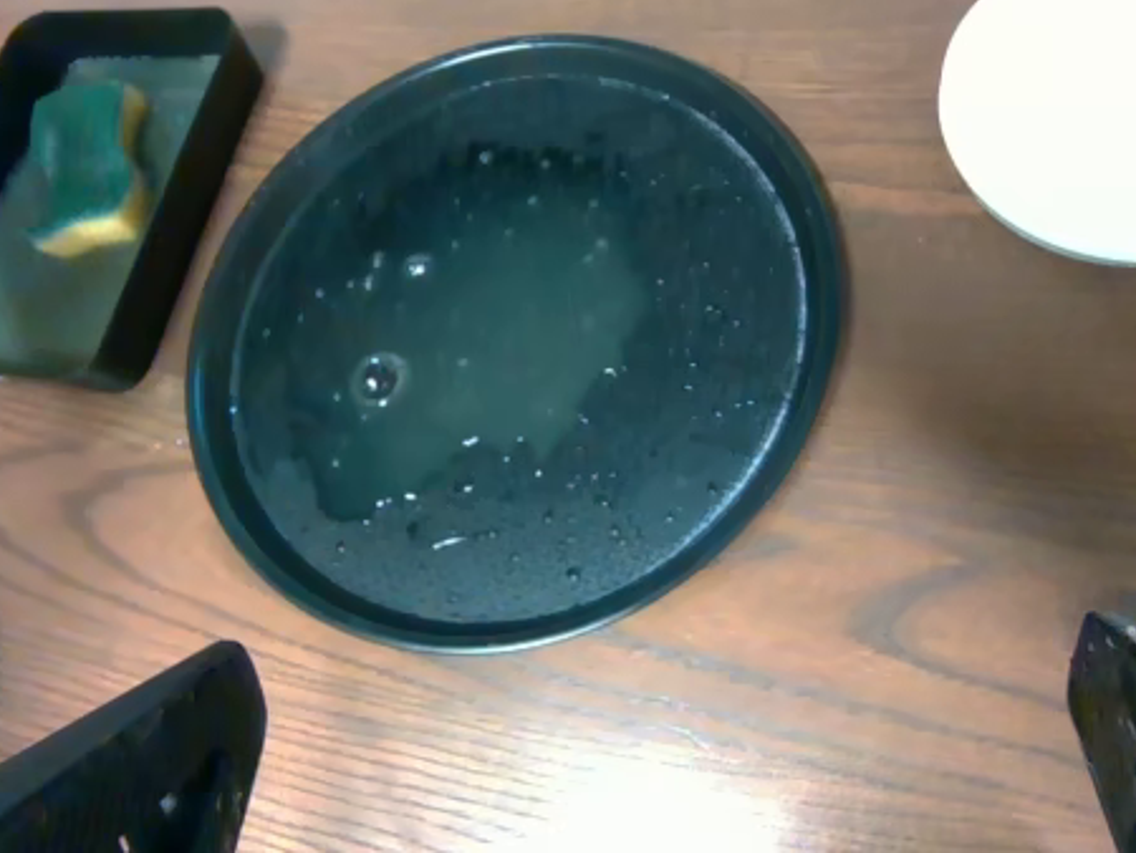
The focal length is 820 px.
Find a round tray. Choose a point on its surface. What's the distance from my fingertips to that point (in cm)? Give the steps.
Where the fingertips would meet: at (639, 696), depth ~ 9.5 cm
Round tray: at (516, 324), depth ~ 44.8 cm
Forward = object depth - fingertip depth = 44.8 - 9.5 = 35.3 cm
Right of the fingertips ~ -6.8 cm
Down from the fingertips ~ -7.4 cm
Distance = sqrt(forward**2 + right**2 + down**2) = sqrt(35.3**2 + (-6.8)**2 + (-7.4)**2) = 36.7 cm
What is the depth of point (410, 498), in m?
0.422
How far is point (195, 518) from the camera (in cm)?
44.8
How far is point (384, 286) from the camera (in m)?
0.473
